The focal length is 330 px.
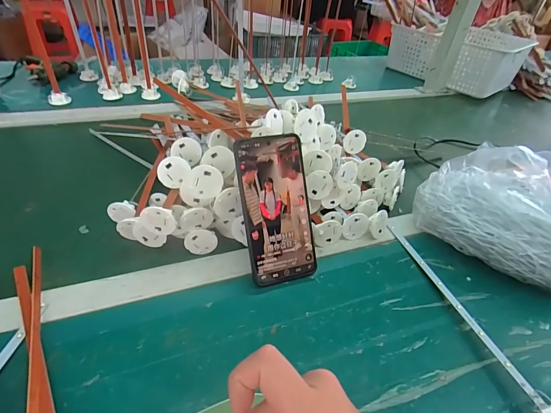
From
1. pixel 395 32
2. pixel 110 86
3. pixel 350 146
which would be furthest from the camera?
pixel 395 32

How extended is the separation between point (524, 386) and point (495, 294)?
120mm

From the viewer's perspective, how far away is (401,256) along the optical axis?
42.7 centimetres

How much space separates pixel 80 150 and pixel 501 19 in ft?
4.806

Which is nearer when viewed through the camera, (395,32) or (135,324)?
(135,324)

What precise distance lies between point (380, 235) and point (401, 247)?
0.031m

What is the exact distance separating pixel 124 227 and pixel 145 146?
25.2cm

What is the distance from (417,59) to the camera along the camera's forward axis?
1.003m

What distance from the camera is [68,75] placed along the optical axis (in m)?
0.789

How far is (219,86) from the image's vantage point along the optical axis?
32.17 inches

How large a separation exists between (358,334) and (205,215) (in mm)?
211

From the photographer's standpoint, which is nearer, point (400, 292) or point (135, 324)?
point (135, 324)

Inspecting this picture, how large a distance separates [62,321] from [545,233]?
542 millimetres

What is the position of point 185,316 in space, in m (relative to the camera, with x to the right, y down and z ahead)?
(-0.092, 0.113, 0.335)

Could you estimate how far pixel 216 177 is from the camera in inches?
14.13

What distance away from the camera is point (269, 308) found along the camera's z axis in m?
0.351

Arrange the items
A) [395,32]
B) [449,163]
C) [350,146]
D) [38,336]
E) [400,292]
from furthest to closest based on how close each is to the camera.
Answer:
[395,32], [350,146], [449,163], [400,292], [38,336]

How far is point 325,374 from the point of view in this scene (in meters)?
0.198

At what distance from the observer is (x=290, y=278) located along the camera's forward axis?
1.238 feet

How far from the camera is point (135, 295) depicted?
34.8 centimetres

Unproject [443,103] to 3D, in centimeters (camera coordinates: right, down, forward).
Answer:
(47.4, -29.1, 92.3)

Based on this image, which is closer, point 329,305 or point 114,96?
point 329,305

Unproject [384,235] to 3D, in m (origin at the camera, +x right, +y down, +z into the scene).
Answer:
(0.151, 0.040, 0.450)
